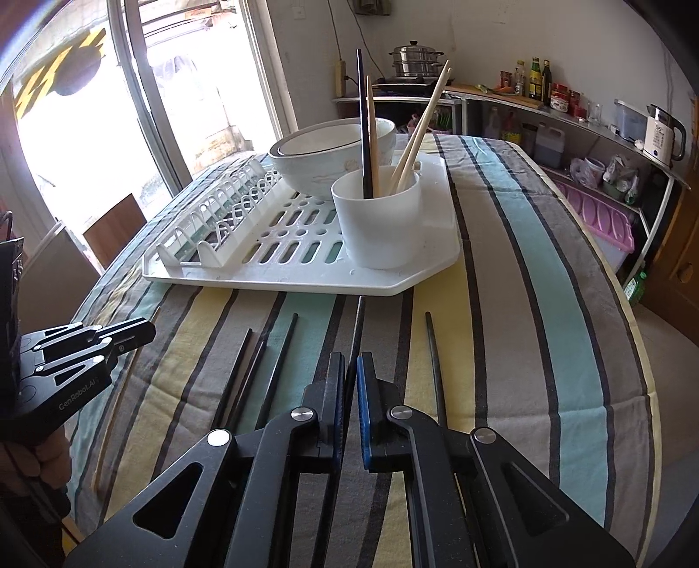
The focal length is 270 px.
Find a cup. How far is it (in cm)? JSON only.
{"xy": [382, 229], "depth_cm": 18.3}
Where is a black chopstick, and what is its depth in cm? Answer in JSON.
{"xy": [367, 180], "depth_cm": 20.8}
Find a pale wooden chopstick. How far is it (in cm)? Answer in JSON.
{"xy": [399, 178], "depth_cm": 20.0}
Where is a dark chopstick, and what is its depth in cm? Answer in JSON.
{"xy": [275, 375], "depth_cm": 17.3}
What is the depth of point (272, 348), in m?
0.190
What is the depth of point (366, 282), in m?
0.199
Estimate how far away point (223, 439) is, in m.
0.064
